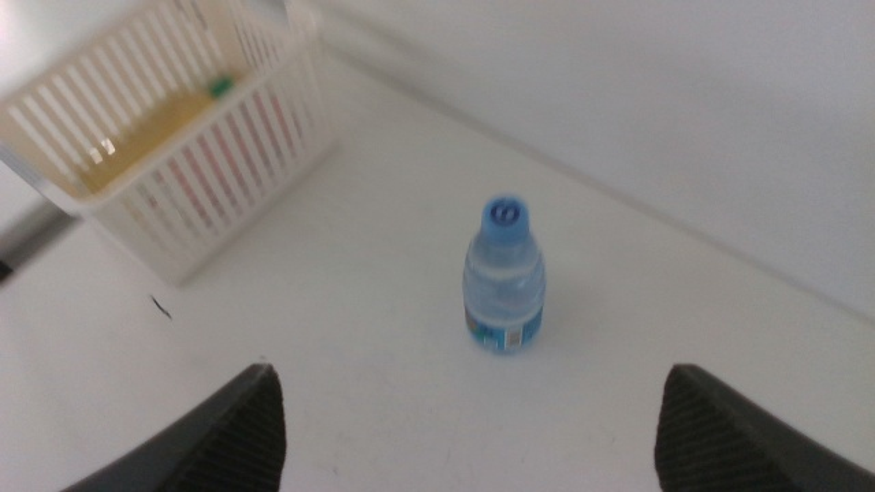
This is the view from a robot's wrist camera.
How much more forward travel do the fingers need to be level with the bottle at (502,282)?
Around 28.7 centimeters forward.
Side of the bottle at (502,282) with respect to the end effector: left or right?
Right.
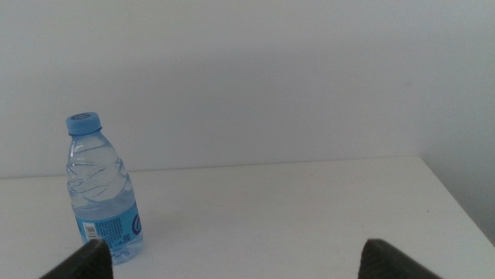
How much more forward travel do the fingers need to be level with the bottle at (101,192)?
Around 27.2 centimeters forward.
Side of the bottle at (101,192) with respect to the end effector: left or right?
Left.
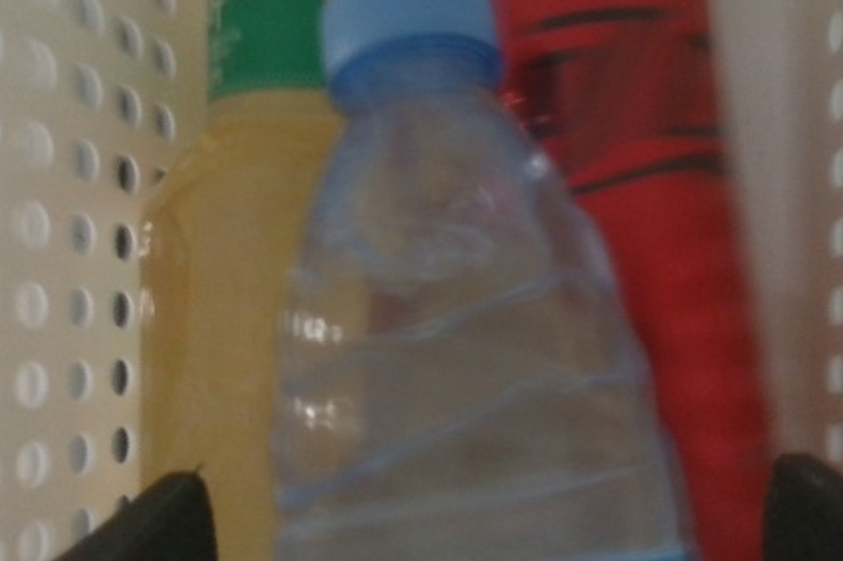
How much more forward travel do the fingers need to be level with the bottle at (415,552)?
Around 2.4 centimeters forward.
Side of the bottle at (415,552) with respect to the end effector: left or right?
Left.
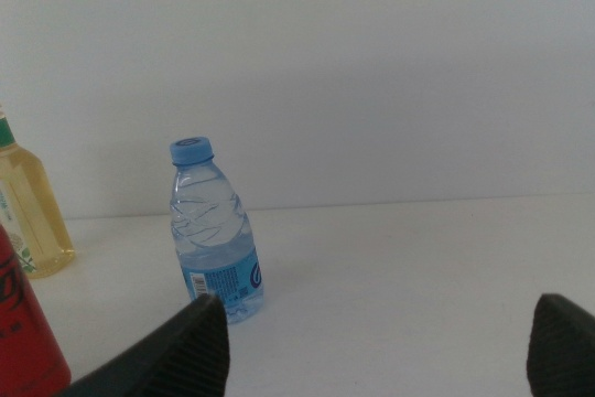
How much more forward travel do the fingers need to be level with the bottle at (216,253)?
Around 27.1 centimeters forward.
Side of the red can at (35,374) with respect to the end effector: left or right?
Left.
